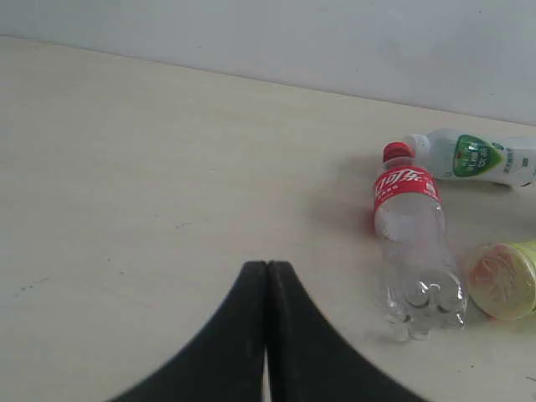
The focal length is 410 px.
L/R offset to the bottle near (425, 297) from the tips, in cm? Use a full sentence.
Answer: Taken left-right from the claw, the bottle near (425, 297) is located 12.4 cm right.
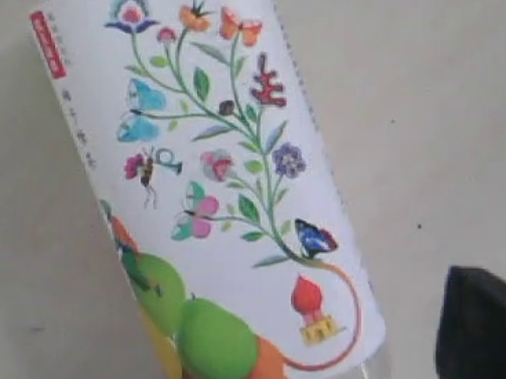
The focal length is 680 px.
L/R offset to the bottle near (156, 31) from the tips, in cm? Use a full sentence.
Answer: Taken left-right from the claw, the bottle near (156, 31) is located 1.1 cm left.
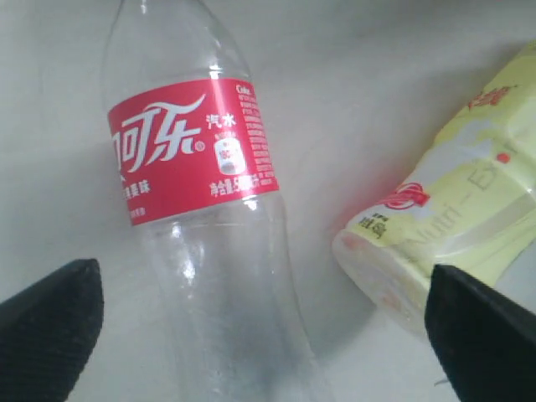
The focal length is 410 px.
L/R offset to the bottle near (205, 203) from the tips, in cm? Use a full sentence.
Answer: Taken left-right from the claw, the bottle near (205, 203) is located 2.4 cm left.
